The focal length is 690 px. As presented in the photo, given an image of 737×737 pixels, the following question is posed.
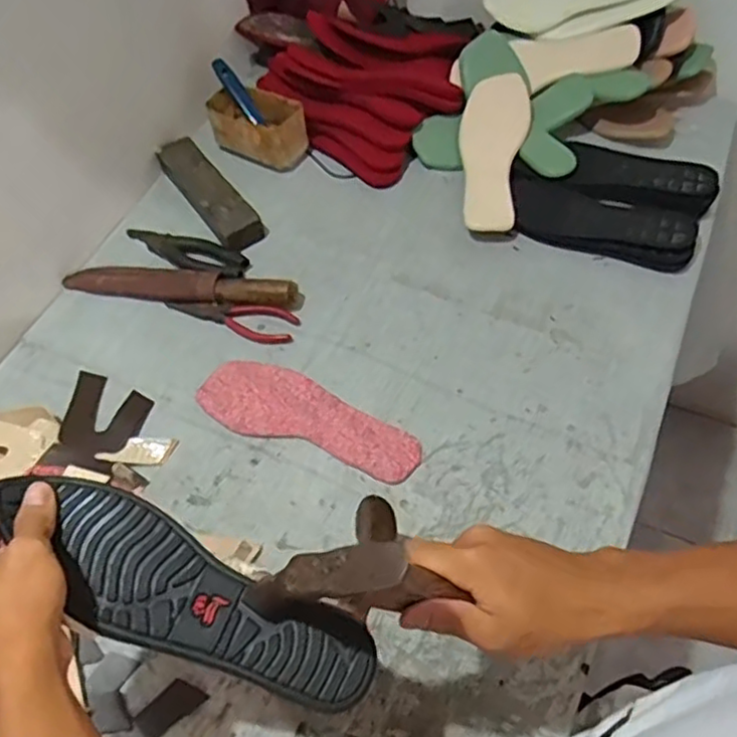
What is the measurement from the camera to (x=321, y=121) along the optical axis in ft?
3.03

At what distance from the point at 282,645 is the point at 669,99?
33.34 inches

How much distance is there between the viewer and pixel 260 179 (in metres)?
0.92

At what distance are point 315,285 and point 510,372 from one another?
0.25 m

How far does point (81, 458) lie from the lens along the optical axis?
68.6 centimetres

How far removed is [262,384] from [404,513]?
210 mm

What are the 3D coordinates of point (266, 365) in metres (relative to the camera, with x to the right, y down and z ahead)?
(-0.110, -0.002, 0.755)

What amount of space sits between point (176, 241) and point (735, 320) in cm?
103.0

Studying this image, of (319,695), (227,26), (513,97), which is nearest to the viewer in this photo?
(319,695)

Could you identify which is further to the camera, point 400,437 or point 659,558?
point 400,437

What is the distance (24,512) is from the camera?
1.359ft

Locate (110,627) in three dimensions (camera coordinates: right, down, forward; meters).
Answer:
(-0.152, 0.153, 0.402)

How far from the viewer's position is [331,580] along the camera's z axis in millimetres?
343

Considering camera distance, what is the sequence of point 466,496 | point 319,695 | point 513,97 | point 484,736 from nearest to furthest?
point 319,695, point 484,736, point 466,496, point 513,97

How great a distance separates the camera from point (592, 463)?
0.67m

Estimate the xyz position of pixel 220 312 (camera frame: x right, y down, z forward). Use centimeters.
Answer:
(-16.7, -6.2, 79.2)

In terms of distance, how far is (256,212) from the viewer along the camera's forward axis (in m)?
0.87

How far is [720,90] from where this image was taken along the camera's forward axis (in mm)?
994

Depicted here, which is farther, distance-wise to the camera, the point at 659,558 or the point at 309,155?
the point at 309,155

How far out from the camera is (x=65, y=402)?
740 mm

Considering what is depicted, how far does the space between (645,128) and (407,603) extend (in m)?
0.76

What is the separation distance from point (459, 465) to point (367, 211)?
37.0cm

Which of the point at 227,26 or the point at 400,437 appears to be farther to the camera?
the point at 227,26
